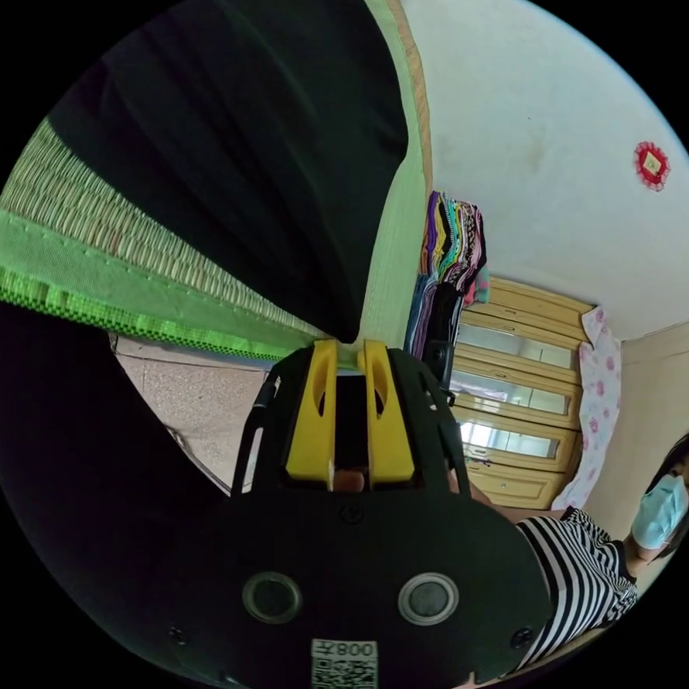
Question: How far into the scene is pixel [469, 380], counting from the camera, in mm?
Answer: 1591 millimetres

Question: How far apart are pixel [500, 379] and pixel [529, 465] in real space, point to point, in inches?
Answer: 33.5 inches

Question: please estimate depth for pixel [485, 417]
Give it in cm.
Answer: 148.9 centimetres

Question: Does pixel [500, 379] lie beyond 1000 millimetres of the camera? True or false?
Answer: true

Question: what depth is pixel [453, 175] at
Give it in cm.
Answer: 85.8 centimetres

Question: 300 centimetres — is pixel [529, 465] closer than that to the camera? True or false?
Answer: true

